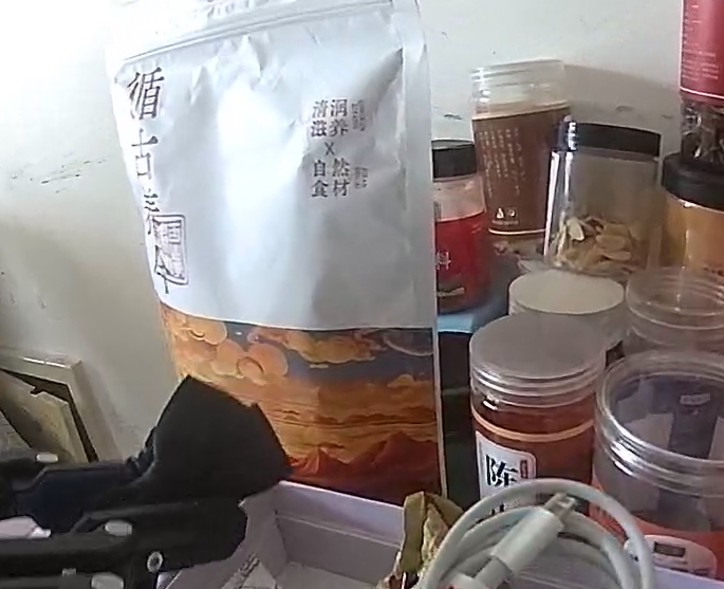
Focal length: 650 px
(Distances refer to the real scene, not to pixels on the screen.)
[INFO] dist the spot at pixel (91, 25) to the spot at pixel (10, 302): 0.49 m
[INFO] camera range gap the spot at pixel (31, 423) over the spot at pixel (235, 333): 0.66 m
[INFO] Euclidean distance the spot at pixel (681, 224) to the spot at pixel (31, 423): 0.99 m
[INFO] the spot at pixel (533, 247) depth estimate: 0.38 m
[INFO] sensor-to-spot at pixel (10, 302) distance: 0.92 m
[INFO] est. distance the spot at pixel (533, 247) to the spot at pixel (235, 333): 0.19 m
[INFO] the spot at pixel (91, 25) depth (from camera): 0.61 m
